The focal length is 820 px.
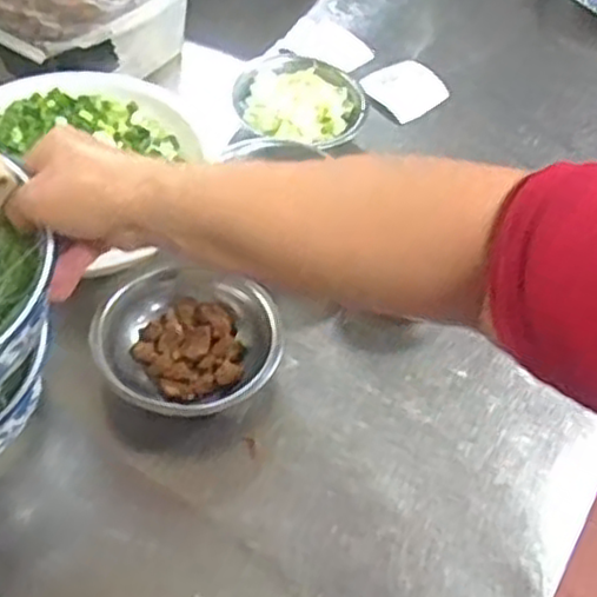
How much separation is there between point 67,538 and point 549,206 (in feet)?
1.193

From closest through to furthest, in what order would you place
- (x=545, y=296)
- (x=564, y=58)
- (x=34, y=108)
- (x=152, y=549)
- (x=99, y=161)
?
(x=545, y=296) → (x=99, y=161) → (x=152, y=549) → (x=34, y=108) → (x=564, y=58)

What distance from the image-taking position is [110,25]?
72.5 cm

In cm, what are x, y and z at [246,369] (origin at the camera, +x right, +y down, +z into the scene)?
(-3.7, 5.1, 60.1)

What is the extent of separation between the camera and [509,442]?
592 mm

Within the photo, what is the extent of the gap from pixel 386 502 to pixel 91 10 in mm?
484

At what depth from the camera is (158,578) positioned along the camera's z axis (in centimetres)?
51.6

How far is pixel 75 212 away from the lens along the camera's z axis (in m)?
0.417

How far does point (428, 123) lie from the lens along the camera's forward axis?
2.691 ft

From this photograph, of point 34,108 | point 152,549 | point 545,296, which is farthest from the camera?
point 34,108

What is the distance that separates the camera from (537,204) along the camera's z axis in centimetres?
35.5

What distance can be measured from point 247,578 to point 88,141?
0.929ft

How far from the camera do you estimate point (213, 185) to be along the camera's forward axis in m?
0.400

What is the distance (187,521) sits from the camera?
544mm

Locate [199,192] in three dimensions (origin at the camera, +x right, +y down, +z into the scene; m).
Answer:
(-0.048, -0.052, 0.401)

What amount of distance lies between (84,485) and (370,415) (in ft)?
0.666

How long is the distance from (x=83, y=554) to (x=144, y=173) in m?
0.254

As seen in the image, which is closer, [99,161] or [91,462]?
[99,161]

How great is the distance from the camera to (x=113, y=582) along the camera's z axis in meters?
0.514

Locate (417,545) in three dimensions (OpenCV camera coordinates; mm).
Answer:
(79, 164, 545)

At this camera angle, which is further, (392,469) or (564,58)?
(564,58)

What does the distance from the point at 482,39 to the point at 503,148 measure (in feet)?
0.576

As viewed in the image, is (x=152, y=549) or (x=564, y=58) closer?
(x=152, y=549)
